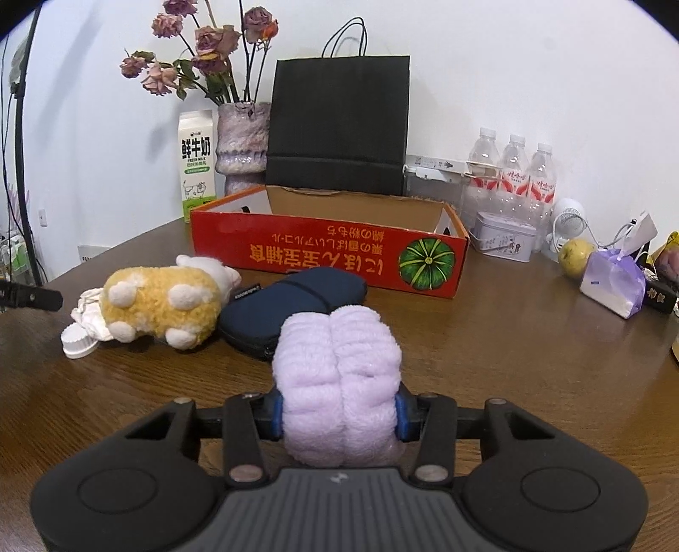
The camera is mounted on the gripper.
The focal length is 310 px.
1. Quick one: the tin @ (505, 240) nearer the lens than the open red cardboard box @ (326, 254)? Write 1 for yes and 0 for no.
0
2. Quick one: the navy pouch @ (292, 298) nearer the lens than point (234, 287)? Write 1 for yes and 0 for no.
1
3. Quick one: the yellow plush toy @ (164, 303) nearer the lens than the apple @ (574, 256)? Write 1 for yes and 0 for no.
1
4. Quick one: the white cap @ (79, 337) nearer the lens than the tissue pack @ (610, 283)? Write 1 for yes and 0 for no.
1
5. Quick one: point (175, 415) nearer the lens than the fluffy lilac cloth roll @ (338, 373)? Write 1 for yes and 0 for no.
1
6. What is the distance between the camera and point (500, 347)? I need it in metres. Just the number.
0.256
